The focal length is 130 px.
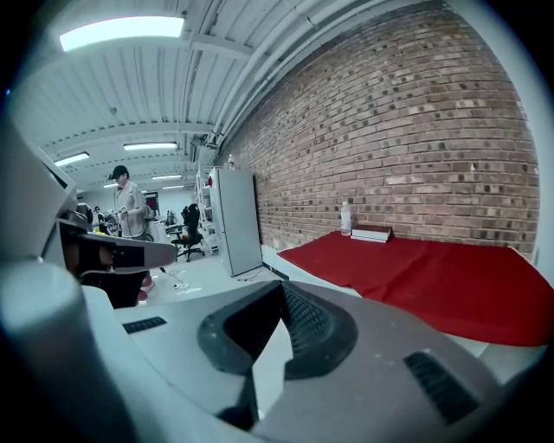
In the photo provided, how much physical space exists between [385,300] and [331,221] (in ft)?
2.655

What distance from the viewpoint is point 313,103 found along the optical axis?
909 mm

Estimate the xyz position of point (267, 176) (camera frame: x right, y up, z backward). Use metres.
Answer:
(-0.167, 0.550, -1.630)

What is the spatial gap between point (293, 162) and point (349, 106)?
688 mm

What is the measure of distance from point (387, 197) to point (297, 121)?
104.5 centimetres

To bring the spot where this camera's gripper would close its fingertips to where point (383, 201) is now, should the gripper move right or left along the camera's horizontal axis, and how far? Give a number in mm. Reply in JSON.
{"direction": "right", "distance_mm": 646}

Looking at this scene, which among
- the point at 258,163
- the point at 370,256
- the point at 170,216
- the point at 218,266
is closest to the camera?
the point at 370,256

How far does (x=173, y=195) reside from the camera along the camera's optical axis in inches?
148.08

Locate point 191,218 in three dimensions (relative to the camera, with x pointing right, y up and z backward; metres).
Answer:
(-1.816, 0.026, -2.369)

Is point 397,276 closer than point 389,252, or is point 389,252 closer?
point 397,276

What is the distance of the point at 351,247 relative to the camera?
61.6 cm

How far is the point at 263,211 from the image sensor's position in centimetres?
184.9

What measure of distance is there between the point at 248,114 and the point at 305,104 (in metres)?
1.300

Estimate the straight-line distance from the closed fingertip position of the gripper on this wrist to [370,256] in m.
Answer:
0.545

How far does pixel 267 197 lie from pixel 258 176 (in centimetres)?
38.1

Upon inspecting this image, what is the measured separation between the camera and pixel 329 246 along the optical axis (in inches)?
26.46

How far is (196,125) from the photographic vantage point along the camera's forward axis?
211.4 centimetres

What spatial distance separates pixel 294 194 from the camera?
130.4 cm

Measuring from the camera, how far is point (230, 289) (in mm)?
1441

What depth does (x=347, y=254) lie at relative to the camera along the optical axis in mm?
537

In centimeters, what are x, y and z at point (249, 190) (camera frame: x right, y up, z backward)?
(-44.3, 41.2, -181.0)

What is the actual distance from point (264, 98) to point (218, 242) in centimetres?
223.5

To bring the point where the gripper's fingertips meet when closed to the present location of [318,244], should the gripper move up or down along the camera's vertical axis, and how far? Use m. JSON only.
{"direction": "down", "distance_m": 0.087}

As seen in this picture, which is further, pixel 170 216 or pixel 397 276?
pixel 170 216

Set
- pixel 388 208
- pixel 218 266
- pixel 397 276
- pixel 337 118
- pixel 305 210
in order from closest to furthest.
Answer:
pixel 397 276
pixel 388 208
pixel 337 118
pixel 305 210
pixel 218 266

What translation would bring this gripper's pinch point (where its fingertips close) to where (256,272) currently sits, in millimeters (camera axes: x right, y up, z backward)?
(-347, -724, -1708)

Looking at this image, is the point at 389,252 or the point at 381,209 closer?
the point at 389,252
